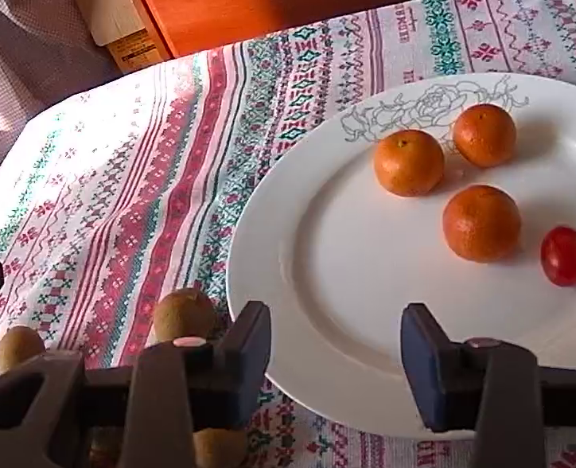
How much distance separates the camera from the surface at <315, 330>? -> Around 24 cm.
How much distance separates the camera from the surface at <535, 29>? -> Around 33 cm.
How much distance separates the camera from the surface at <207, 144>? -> Around 38 cm.
